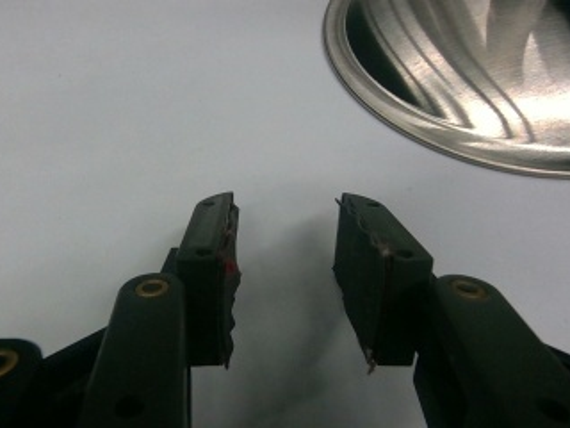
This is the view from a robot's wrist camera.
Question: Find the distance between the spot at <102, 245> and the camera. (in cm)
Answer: Roughly 11.2 centimeters

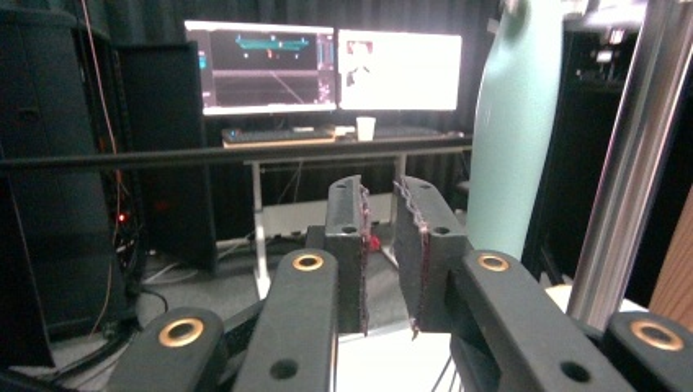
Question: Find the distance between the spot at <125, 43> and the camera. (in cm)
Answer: Roughly 158.3 centimeters

